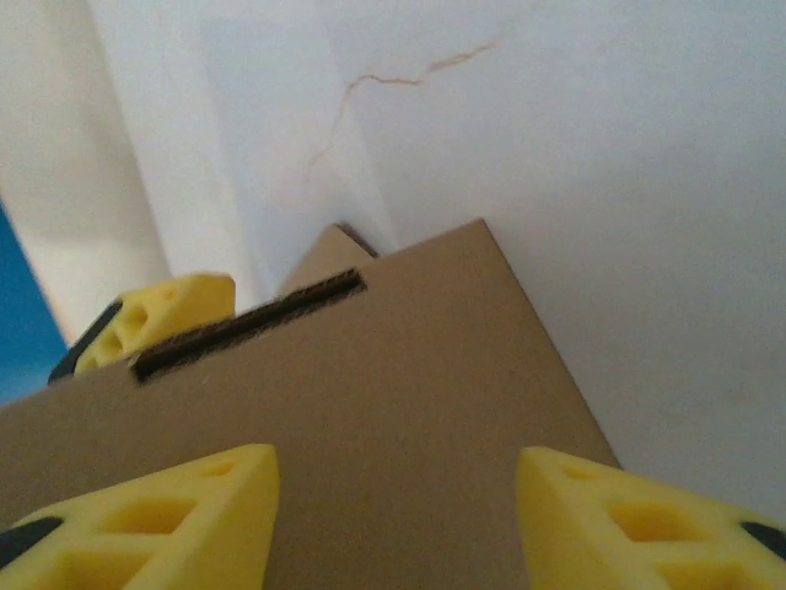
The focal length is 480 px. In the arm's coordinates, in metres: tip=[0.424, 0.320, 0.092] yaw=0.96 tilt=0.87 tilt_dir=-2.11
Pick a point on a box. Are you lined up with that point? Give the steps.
Box: at (369, 407)
Where the gripper would land if lowered vertically: (600, 329)
Gap right in the image ≈ -0.024 m
Gap up in the image ≈ -0.008 m
Image right, in the arm's axes = (cos(yaw), sin(yaw)) = (cos(0.96), sin(0.96)) = (0.574, 0.819)
Image up, in the arm's axes = (-sin(yaw), cos(yaw)) = (-0.819, 0.574)
Move = gap right × image right + gap up × image up = -0.024 × (0.574, 0.819) + (-0.008) × (-0.819, 0.574) = (-0.007, -0.024) m
New position = tip + move = (0.424, 0.320) + (-0.007, -0.024) = (0.417, 0.296) m
Distance to move = √((-0.007)² + (-0.024)²) = 0.025 m
Lined up (within 0.02 m)? 0.025 ≥ 0.02, so no
